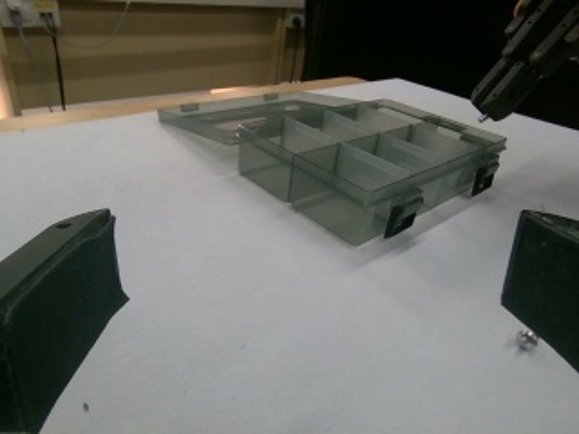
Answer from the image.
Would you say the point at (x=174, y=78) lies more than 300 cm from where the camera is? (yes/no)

no

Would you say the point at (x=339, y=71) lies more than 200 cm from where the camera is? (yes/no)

no

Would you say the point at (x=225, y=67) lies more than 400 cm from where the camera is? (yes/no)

no

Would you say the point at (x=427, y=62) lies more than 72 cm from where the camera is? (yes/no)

yes

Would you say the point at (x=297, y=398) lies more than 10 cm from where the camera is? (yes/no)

yes

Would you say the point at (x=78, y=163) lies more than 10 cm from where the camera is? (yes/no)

yes

